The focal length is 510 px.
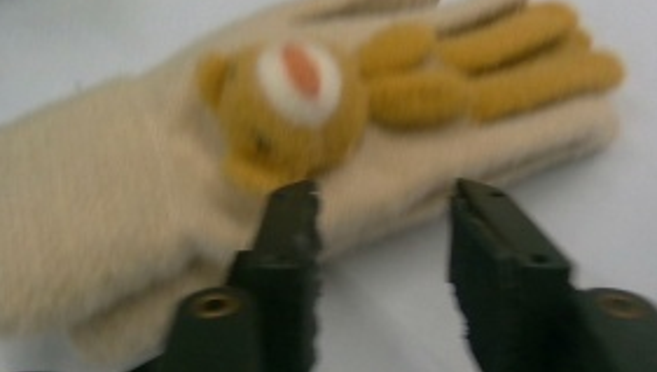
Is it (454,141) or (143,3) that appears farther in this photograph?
(143,3)

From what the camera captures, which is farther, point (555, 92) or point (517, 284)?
point (555, 92)

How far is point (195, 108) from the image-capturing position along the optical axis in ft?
0.53

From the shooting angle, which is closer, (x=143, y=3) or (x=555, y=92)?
(x=555, y=92)

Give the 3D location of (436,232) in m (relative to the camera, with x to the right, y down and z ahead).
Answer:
(0.035, 0.015, 0.162)

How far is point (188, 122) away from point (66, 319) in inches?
2.73

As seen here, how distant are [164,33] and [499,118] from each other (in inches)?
5.86

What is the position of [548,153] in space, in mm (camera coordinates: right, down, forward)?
(73, -11, 167)

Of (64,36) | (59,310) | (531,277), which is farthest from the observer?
(64,36)

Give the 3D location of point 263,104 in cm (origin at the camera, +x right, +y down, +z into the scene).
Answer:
(-1.8, -2.3, 14.1)

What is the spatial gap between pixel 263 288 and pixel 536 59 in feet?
0.49

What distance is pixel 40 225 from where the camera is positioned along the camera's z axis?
12.6 cm

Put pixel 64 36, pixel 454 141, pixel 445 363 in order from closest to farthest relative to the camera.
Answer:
pixel 445 363 < pixel 454 141 < pixel 64 36

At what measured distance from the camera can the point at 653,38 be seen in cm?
20.7

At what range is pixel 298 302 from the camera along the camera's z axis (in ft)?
0.24

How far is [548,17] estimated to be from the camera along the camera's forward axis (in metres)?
0.18

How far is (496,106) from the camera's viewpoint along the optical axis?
16.5cm

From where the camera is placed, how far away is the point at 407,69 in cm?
16.5

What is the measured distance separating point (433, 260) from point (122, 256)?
0.292 ft

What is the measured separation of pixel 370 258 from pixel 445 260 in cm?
2.3

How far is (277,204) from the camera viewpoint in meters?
0.10

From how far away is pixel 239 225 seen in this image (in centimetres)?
13.5

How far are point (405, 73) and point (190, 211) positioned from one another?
0.08 metres
